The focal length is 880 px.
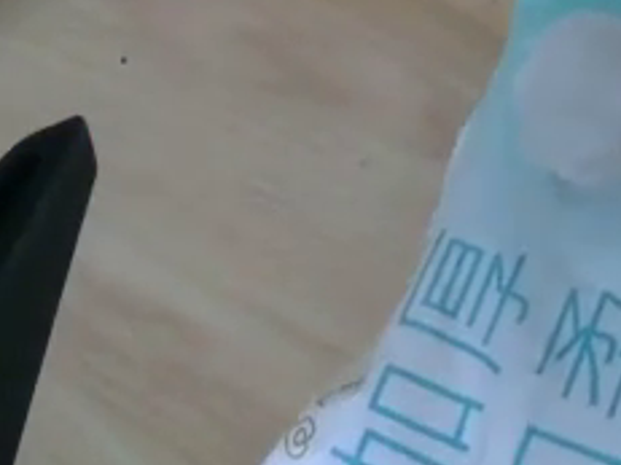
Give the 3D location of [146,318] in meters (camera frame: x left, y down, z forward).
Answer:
(0.056, 0.029, 0.308)

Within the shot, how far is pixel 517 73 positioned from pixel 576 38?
0.68 inches

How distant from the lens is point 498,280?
179mm

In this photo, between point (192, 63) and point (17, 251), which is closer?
point (17, 251)

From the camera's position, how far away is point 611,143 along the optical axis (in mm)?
188

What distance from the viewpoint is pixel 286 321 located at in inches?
11.64

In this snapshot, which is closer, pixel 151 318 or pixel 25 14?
pixel 151 318

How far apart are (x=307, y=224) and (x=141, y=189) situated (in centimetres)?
6.8

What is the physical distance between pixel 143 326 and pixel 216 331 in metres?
0.026

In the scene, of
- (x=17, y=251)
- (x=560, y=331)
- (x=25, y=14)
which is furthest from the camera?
(x=25, y=14)

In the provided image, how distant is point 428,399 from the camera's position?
174 mm

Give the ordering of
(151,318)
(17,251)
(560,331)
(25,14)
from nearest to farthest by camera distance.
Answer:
(17,251) < (560,331) < (151,318) < (25,14)

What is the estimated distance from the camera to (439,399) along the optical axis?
0.570 feet

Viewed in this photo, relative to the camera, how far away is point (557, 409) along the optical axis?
6.51 inches

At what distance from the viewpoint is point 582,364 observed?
0.549ft

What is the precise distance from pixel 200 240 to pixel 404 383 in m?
0.157

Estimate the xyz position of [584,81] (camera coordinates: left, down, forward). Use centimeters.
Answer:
(-6.3, -3.5, 19.8)

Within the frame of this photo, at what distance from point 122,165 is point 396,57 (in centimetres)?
11.4

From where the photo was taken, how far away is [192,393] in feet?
0.951

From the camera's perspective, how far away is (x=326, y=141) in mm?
331

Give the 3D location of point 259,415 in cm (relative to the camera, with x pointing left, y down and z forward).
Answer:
(1.6, 5.7, 28.1)

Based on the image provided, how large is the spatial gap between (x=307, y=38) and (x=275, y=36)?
14 millimetres
